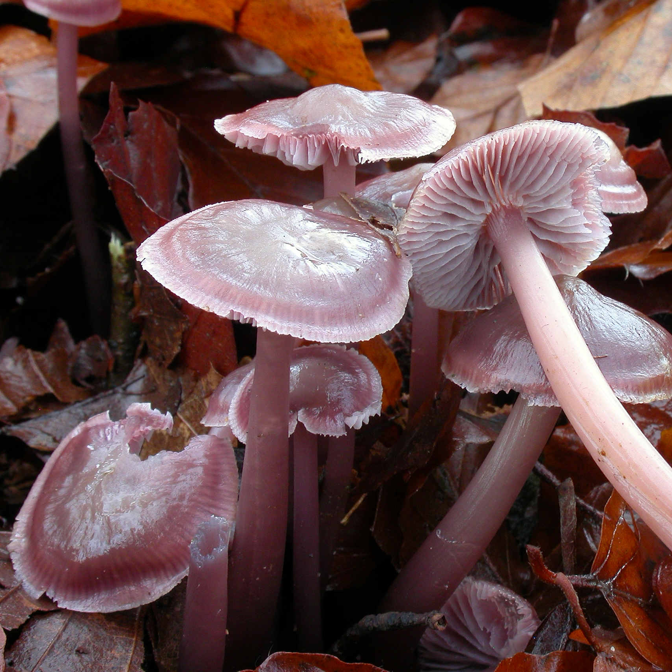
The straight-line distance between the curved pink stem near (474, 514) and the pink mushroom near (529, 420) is 16 mm.
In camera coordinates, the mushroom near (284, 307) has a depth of 111 mm.
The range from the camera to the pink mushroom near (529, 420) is 141 mm.
